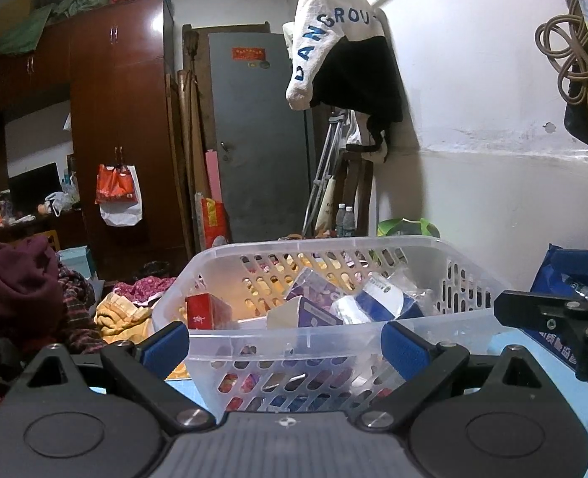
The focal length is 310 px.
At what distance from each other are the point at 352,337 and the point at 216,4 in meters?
3.12

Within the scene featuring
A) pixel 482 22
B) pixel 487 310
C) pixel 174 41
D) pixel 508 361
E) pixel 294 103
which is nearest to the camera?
pixel 508 361

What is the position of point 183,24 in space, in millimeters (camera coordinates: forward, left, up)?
(2217, 979, 1966)

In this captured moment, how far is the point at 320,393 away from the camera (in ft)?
0.65

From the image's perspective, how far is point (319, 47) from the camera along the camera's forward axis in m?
0.95

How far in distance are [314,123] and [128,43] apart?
1.66 m

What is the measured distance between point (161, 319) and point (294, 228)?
2.52 m

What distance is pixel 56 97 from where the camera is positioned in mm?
1879

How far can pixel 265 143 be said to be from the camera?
8.220 feet

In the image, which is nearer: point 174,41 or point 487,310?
point 487,310

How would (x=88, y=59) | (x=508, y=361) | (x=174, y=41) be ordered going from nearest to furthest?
(x=508, y=361) < (x=88, y=59) < (x=174, y=41)

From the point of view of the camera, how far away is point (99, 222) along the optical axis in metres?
2.01

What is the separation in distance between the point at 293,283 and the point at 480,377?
26.5 centimetres

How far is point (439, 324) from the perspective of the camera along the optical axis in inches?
6.96

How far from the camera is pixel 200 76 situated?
2.33 meters

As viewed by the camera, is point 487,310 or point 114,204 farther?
point 114,204

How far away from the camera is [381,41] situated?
3.619 ft

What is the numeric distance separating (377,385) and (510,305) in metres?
0.11

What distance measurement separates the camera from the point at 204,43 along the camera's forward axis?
2.25 meters

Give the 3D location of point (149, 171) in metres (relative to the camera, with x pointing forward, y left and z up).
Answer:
(2.031, 1.022, 0.495)

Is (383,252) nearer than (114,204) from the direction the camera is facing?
Yes

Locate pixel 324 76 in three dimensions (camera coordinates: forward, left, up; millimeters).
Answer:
(1033, -114, 597)

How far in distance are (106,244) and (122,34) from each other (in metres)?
1.61
